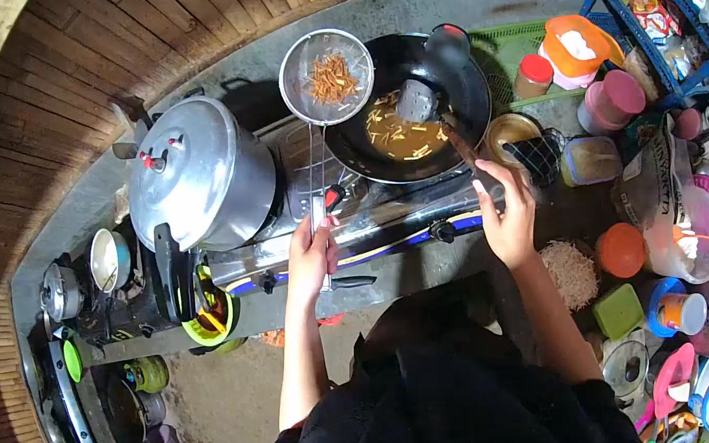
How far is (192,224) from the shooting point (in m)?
0.500

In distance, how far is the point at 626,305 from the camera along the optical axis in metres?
0.502

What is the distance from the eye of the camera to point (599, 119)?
58.0 cm

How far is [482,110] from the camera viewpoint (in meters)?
0.518

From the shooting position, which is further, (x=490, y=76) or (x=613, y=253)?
(x=490, y=76)

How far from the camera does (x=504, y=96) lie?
28.45 inches

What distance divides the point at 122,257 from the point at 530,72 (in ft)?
3.985

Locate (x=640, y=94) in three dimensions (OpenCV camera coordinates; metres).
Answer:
(0.628, -0.311, 0.465)

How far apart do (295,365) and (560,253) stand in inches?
23.10

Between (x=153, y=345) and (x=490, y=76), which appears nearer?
(x=490, y=76)

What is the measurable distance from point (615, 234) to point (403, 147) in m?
0.522

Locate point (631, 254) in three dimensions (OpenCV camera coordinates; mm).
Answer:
(617, 63, 521)

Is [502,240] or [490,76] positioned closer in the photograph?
[502,240]

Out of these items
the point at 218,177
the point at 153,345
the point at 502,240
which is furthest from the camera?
the point at 153,345

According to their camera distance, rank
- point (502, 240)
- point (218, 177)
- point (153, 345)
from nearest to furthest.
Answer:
point (502, 240), point (218, 177), point (153, 345)

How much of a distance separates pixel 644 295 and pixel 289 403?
0.754 m

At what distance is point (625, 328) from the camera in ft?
1.618

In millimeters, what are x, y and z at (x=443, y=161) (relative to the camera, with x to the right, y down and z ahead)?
(179, -125, 628)

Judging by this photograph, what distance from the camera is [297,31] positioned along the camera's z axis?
2.054 feet

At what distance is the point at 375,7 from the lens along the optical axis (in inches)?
23.69

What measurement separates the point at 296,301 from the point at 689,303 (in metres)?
0.727

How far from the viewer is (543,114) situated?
2.254ft

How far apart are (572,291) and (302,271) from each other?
58.9cm
